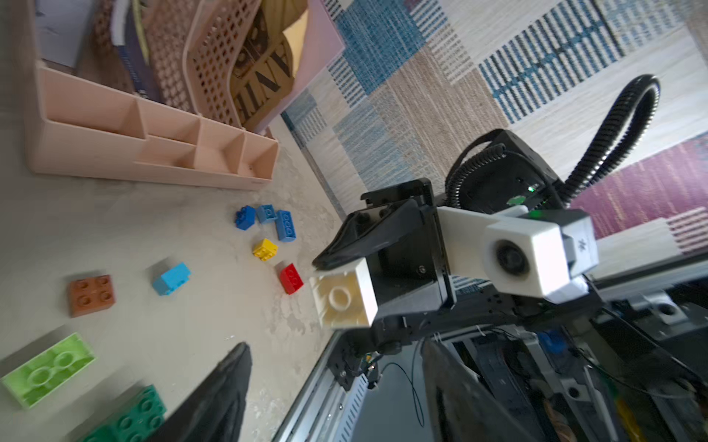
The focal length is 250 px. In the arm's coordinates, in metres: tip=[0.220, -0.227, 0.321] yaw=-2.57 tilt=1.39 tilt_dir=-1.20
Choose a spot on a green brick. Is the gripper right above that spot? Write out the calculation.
Green brick: pixel (52, 367)
Where the gripper would land: (103, 441)
Gap right in the picture ≈ -0.068 m
Gap up in the picture ≈ 0.038 m
Picture right, in the arm's axes = (cos(yaw), sin(yaw)) = (cos(-2.57), sin(-2.57)) = (-0.841, -0.541)
Picture up, in the arm's axes = (-sin(yaw), cos(yaw)) = (0.541, -0.841)
Move = gap right · picture right + gap up · picture up = -0.068 · (-0.841, -0.541) + 0.038 · (0.541, -0.841) = (0.078, 0.005) m
Goal = tip + move = (0.220, -0.227) + (0.078, 0.005) = (0.298, -0.222) m
Distance to move = √(0.078² + 0.005²) = 0.078 m
Lined up (within 0.02 m)? 0.078 ≥ 0.02, so no
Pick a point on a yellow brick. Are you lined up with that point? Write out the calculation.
Yellow brick: pixel (266, 249)
Where the gripper would land: (103, 441)
Gap right in the picture ≈ 0.089 m
Gap up in the picture ≈ 0.257 m
Picture right, in the arm's axes = (cos(yaw), sin(yaw)) = (cos(-2.57), sin(-2.57)) = (-0.841, -0.541)
Picture up, in the arm's axes = (-sin(yaw), cos(yaw)) = (0.541, -0.841)
Move = gap right · picture right + gap up · picture up = 0.089 · (-0.841, -0.541) + 0.257 · (0.541, -0.841) = (0.064, -0.264) m
Goal = tip + move = (0.220, -0.227) + (0.064, -0.264) = (0.284, -0.491) m
Distance to move = √(0.064² + (-0.264)²) = 0.272 m
Lined up (within 0.02 m)? 0.272 ≥ 0.02, so no
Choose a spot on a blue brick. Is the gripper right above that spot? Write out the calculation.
Blue brick: pixel (284, 223)
Where the gripper would land: (103, 441)
Gap right in the picture ≈ 0.113 m
Gap up in the picture ≈ 0.340 m
Picture right, in the arm's axes = (cos(yaw), sin(yaw)) = (cos(-2.57), sin(-2.57)) = (-0.841, -0.541)
Picture up, in the arm's axes = (-sin(yaw), cos(yaw)) = (0.541, -0.841)
Move = gap right · picture right + gap up · picture up = 0.113 · (-0.841, -0.541) + 0.340 · (0.541, -0.841) = (0.089, -0.347) m
Goal = tip + move = (0.220, -0.227) + (0.089, -0.347) = (0.309, -0.574) m
Distance to move = √(0.089² + (-0.347)²) = 0.358 m
Lined up (within 0.02 m)? 0.358 ≥ 0.02, so no
